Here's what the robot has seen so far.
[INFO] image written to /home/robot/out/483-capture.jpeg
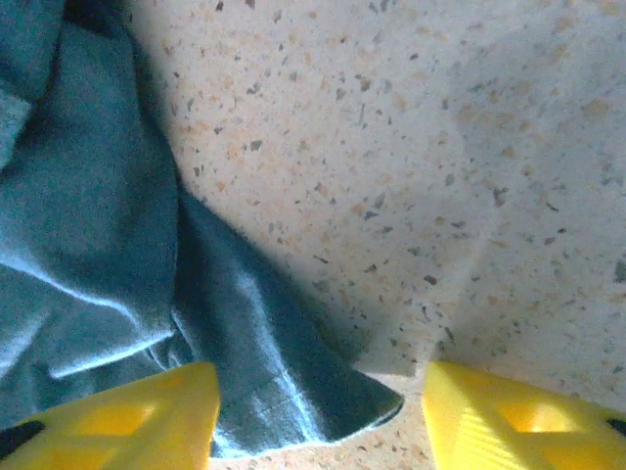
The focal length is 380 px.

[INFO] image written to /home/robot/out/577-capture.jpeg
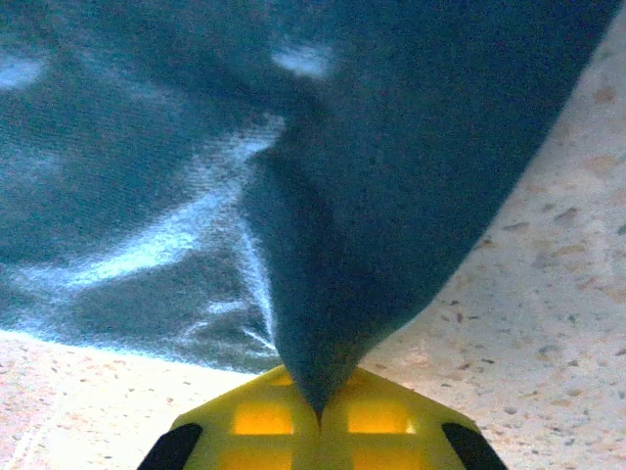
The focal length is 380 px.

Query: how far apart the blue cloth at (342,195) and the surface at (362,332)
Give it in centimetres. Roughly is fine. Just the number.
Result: 3
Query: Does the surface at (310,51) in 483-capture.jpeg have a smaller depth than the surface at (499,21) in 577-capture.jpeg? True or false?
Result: False.
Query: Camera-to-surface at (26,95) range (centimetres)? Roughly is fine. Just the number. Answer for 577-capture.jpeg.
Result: 6
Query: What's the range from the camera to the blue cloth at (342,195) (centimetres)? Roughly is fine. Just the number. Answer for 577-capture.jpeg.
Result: 7
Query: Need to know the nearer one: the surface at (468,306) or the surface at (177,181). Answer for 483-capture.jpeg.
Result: surface at (468,306)
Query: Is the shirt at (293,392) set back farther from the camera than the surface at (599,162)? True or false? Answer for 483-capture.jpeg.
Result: True.
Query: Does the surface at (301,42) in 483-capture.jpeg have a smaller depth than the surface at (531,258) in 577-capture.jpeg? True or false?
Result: False.
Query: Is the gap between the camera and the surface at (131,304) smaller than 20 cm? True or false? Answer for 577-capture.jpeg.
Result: True.
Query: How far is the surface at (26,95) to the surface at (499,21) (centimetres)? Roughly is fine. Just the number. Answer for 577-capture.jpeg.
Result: 7
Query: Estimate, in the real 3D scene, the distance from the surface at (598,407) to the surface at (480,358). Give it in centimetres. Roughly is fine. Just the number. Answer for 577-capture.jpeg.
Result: 3
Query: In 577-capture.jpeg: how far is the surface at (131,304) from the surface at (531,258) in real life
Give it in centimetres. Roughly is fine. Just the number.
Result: 8
